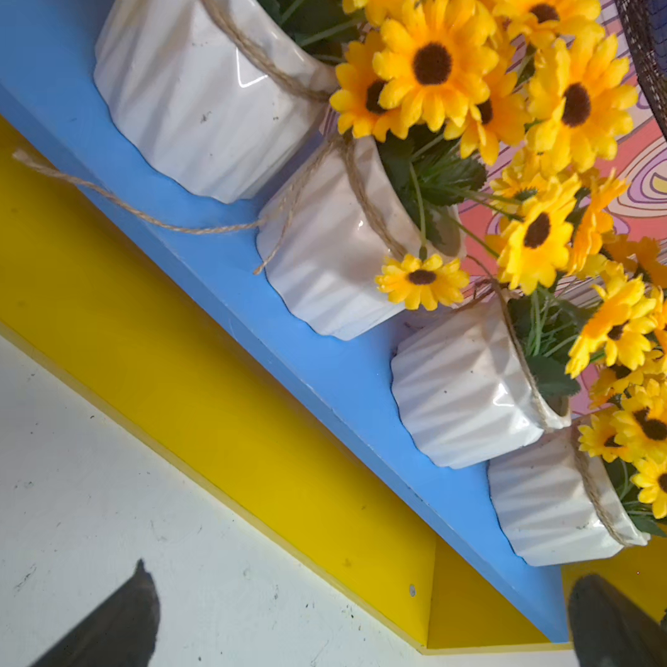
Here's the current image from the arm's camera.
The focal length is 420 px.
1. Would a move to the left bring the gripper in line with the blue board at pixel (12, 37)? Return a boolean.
True
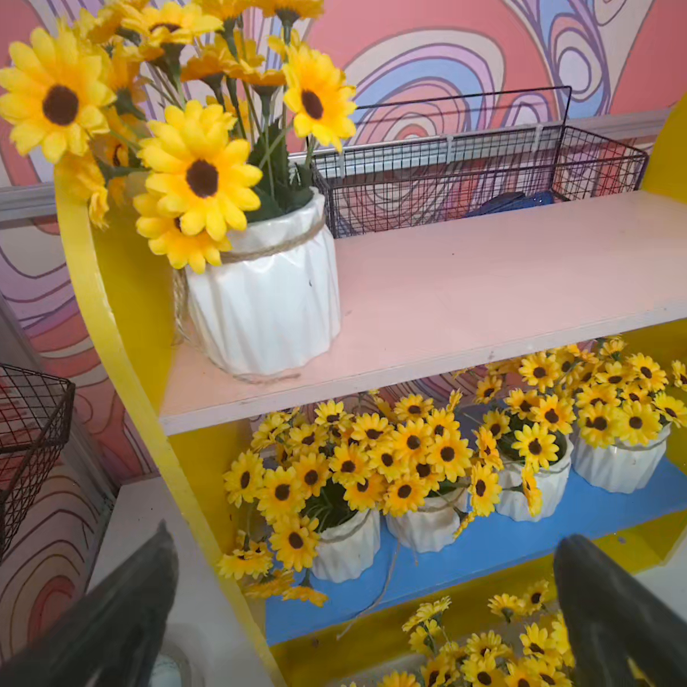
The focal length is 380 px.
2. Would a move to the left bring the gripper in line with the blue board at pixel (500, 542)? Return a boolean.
False
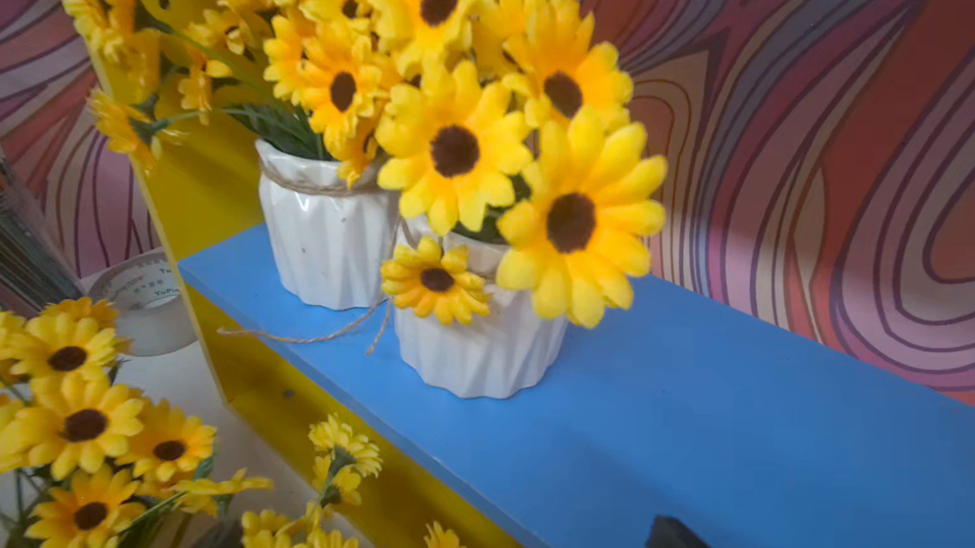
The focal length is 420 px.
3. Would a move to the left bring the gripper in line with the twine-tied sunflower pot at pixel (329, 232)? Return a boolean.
True
